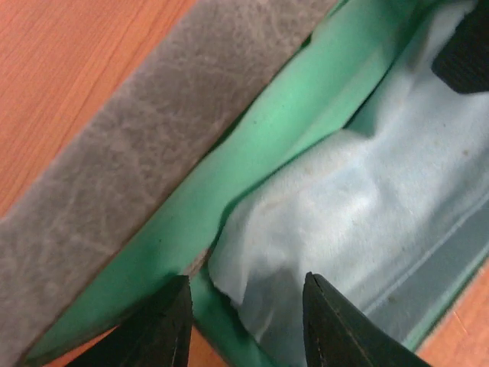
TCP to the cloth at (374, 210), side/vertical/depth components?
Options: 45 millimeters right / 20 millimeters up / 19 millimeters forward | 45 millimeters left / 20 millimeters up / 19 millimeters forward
45 millimeters right / 20 millimeters up / 19 millimeters forward
